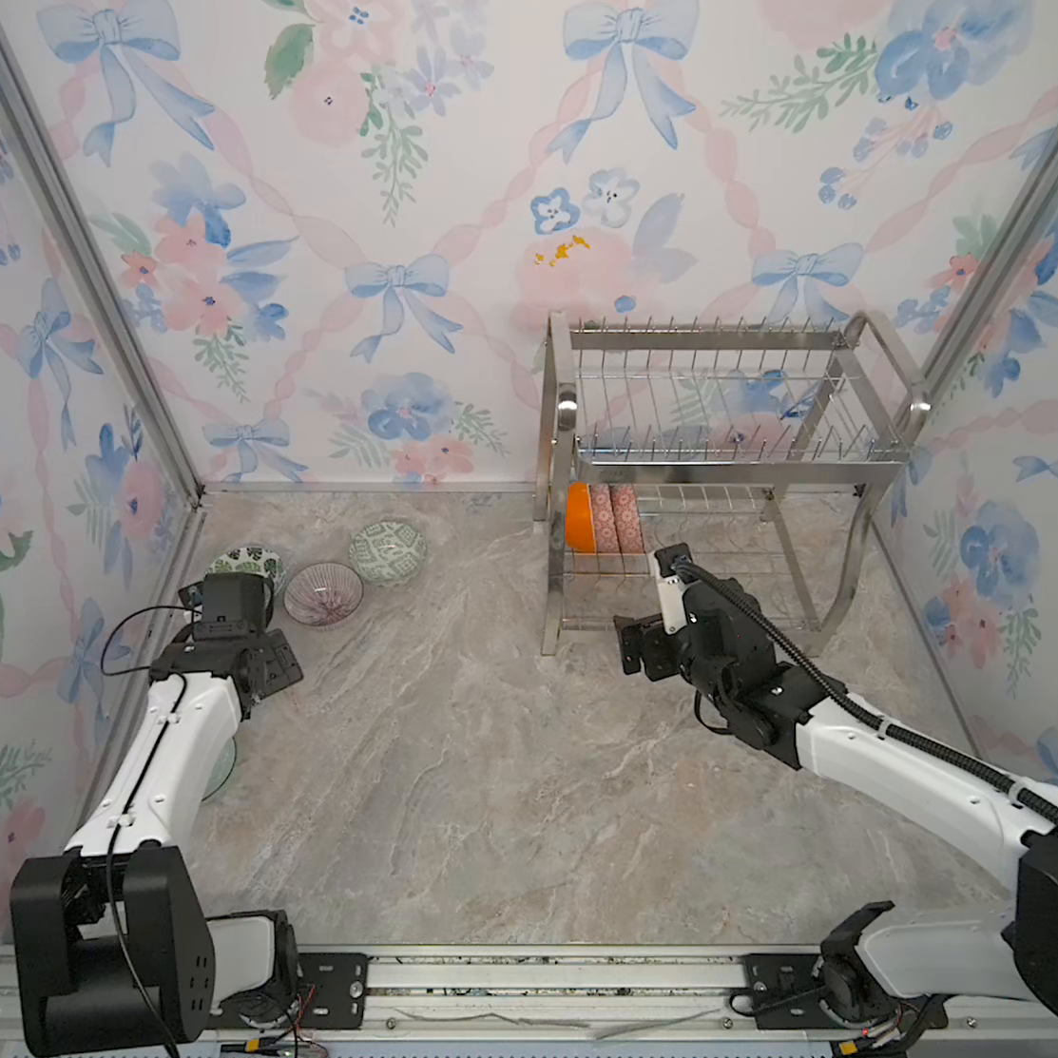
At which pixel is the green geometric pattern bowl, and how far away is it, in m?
(382, 552), 1.117 m
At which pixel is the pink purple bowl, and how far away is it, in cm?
(605, 540), 104.4 cm
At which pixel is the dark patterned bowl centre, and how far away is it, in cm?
(630, 531), 102.9 cm
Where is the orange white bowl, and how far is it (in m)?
(579, 534), 1.039 m
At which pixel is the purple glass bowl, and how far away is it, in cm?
(322, 592), 106.2 cm
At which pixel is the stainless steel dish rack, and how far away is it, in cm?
(664, 437), 120.2 cm
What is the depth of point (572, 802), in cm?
88.7
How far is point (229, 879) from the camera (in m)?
0.83
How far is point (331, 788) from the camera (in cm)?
89.8
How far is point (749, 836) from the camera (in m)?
0.86
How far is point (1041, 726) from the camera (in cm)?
87.0
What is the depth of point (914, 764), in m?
0.52
